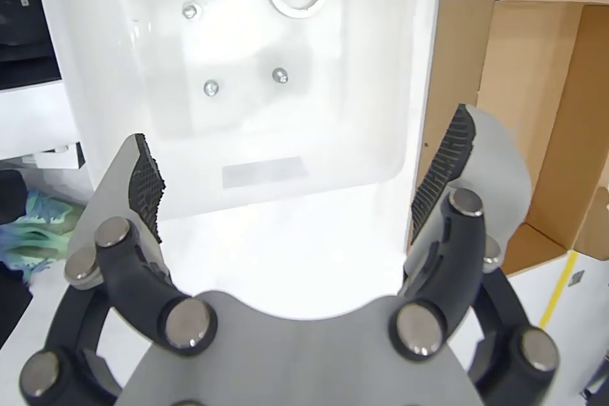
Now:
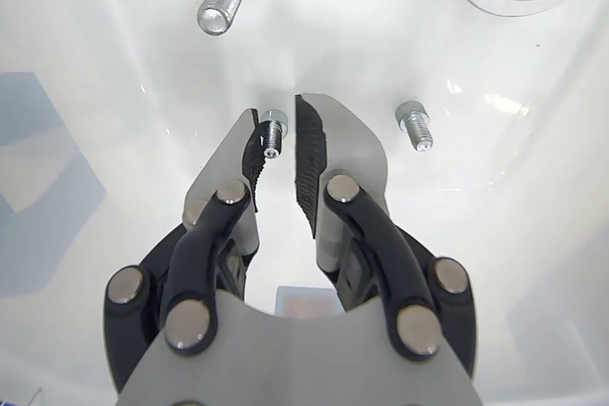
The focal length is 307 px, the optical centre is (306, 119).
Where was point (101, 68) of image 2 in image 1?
[115, 63]
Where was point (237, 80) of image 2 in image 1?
[190, 64]
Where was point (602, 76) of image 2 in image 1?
[363, 46]
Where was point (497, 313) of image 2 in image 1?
[398, 251]
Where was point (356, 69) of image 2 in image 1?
[249, 53]
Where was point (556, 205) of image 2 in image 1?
[383, 131]
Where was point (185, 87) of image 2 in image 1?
[162, 70]
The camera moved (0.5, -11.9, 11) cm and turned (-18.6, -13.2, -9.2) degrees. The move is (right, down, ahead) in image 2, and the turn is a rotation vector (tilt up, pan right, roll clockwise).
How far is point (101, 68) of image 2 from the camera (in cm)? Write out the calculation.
Same point in image 1: (115, 63)
Lens distortion: small
Without the rotation = (115, 63) rotated by (18.6, 13.2, 9.2) degrees = (204, -64)
Parallax in y = -64 - 68 = -132 px
Pixels from centre = -64 - 119 = -183 px
Depth = (focal length × move down - pixels from centre × move ahead) / parallax = (307 × (-11.9) - (-183) × 11) / (-132) = (-3653.3 - (-2013)) / (-132) = -1640.3 / (-132) = 12.4 cm
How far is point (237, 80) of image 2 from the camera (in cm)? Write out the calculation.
Same point in image 1: (190, 64)
Lens distortion: small
Without the rotation = (190, 64) rotated by (18.6, 13.2, 9.2) degrees = (276, -57)
Parallax in y = -57 - 80 = -137 px
Pixels from centre = -57 - 119 = -176 px
Depth = (focal length × move down - pixels from centre × move ahead) / parallax = (307 × (-11.9) - (-176) × 11) / (-137) = (-3653.3 - (-1936)) / (-137) = -1717.3 / (-137) = 12.5 cm
